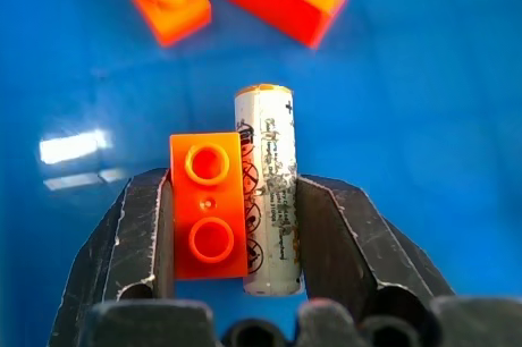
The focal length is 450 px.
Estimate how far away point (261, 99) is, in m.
0.111
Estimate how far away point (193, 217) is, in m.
0.103
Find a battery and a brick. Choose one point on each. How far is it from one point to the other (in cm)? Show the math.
Battery: pixel (267, 188), depth ≈ 10.7 cm
Brick: pixel (209, 204), depth ≈ 10.3 cm
Gap across the image ≈ 1.4 cm
Depth gap = 10.7 - 10.3 = 0.4 cm
Total distance = √(gap across the image² + depth gap²) = √(1.4² + 0.4²) = 1.5 cm
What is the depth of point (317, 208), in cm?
9.4
